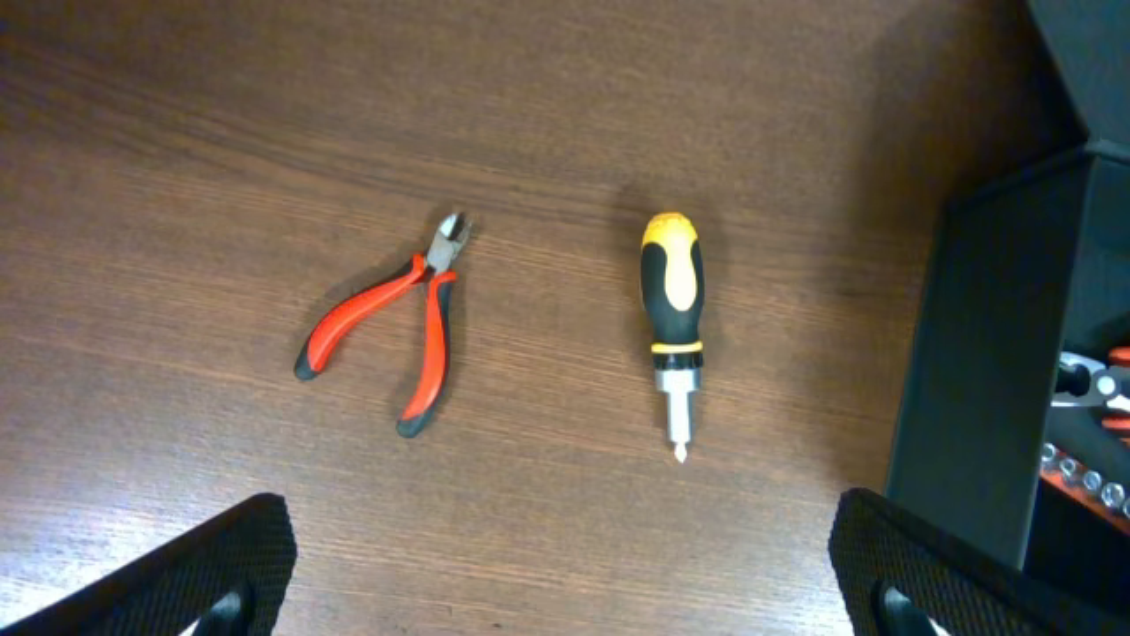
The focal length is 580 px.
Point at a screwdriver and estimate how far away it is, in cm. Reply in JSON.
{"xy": [673, 290], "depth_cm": 26.6}
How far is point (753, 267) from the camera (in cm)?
30.0
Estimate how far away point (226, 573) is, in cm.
7.8
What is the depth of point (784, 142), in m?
0.307
